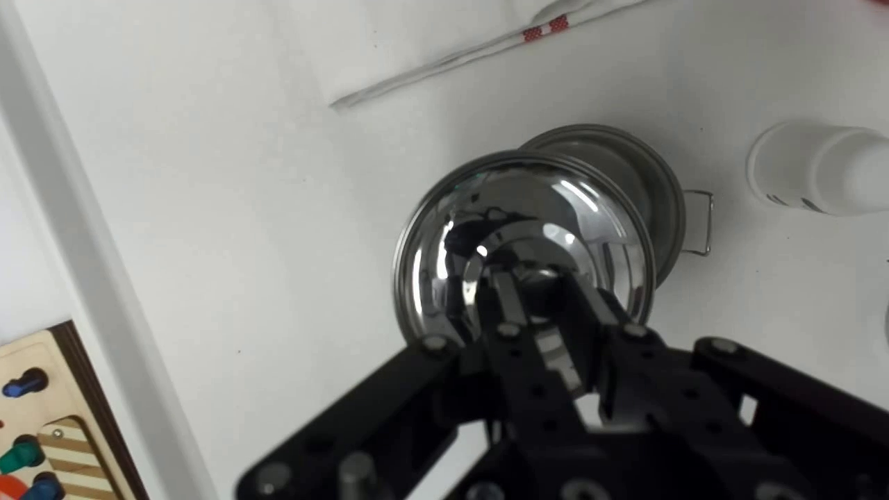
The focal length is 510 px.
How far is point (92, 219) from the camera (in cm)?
32.6
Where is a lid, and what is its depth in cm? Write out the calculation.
Location: (526, 212)
Edge pixels: (395, 257), (644, 229)
Size in pixels = √((644 - 395)² + (257 - 229)²) = 251 px
True size ≈ 9.2 cm
Depth = focal length × true size / size in pixels = 510 × 9.2 / 251 = 18.7 cm
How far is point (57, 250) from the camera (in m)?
0.312
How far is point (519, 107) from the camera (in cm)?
28.0
